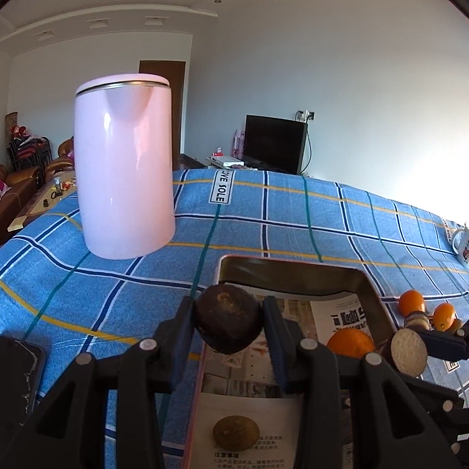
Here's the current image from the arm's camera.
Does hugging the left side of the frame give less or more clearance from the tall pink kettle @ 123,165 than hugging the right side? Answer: less
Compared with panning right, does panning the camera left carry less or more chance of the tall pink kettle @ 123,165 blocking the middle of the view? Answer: more
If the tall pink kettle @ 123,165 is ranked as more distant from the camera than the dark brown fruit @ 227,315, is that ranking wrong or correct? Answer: correct
